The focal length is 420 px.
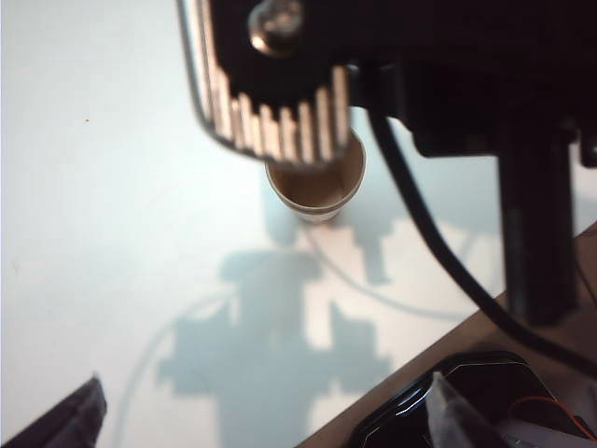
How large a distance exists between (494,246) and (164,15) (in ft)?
1.380

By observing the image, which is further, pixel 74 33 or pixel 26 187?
pixel 74 33

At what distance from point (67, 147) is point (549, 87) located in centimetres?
45.5

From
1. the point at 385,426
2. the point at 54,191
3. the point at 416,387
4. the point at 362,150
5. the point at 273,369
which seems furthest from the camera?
the point at 416,387

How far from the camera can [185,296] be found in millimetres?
401

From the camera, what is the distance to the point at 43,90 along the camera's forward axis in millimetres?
449

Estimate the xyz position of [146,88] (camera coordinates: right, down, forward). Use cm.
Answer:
(-16.8, -14.4, 44.7)

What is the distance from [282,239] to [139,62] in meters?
0.246

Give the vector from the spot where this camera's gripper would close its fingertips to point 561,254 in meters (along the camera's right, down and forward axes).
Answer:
(0.078, -0.030, 0.021)

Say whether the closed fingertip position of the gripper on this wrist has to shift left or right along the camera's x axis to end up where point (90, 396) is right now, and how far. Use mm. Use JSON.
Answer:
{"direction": "left", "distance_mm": 35}

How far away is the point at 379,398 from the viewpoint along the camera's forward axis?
40.76 inches

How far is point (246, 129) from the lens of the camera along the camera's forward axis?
67mm

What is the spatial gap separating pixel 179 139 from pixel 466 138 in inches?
14.47

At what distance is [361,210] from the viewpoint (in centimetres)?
41.5

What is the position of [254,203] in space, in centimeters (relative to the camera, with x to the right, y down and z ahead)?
(-5.2, -2.1, 41.8)

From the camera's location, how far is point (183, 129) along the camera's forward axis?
1.432ft

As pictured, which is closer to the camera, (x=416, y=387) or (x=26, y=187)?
(x=26, y=187)

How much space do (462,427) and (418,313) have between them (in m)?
0.325

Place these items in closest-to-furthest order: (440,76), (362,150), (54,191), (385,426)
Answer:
1. (440,76)
2. (362,150)
3. (54,191)
4. (385,426)

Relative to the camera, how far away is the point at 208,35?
61 mm

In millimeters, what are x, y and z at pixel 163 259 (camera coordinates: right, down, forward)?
(-138, 34, 409)

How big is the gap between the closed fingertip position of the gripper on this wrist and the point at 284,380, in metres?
0.306

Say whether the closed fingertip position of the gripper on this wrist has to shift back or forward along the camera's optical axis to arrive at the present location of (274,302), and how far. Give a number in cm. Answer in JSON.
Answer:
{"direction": "forward", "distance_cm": 30.3}

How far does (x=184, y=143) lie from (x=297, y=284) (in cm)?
18.4

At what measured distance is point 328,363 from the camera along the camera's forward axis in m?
0.385

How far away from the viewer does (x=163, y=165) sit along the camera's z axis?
42.9 cm

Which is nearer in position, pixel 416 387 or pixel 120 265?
pixel 120 265
